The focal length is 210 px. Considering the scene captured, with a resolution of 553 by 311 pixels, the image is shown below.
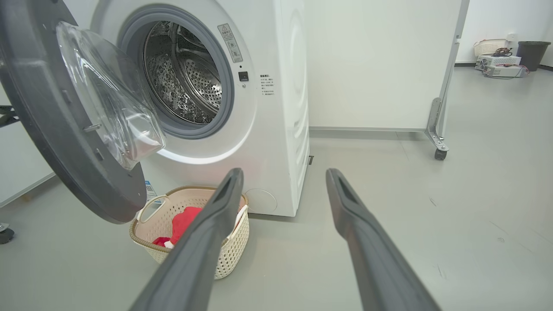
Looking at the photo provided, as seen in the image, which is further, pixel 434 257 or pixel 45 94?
pixel 434 257

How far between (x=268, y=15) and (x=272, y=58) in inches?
2.93

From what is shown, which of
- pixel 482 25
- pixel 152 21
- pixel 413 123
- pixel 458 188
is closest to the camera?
pixel 152 21

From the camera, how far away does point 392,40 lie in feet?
2.875

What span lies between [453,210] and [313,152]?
0.620m

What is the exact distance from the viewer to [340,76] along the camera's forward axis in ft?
3.275

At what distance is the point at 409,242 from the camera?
0.580 meters

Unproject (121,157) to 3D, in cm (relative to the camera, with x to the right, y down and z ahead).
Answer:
(-24.5, -2.2, 33.4)

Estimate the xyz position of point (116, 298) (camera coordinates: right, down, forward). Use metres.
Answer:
(-0.404, 0.324, 0.520)

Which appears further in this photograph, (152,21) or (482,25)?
(482,25)

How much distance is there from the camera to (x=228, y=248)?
1.681ft

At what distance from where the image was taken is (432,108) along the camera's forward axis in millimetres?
967

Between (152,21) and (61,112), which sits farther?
(152,21)

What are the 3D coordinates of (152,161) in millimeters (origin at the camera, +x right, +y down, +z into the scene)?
(-397, -33, 680)

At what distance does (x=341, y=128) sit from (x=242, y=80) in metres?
0.772

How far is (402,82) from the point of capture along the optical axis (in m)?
0.949

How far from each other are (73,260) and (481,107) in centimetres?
223.1

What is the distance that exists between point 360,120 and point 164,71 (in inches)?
35.08

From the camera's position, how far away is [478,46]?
2741 millimetres

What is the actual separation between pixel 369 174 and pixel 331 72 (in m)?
0.513

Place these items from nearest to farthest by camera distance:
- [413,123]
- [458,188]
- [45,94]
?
[45,94]
[458,188]
[413,123]

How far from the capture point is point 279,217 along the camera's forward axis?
0.727 metres

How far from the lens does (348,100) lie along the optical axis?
41.20 inches
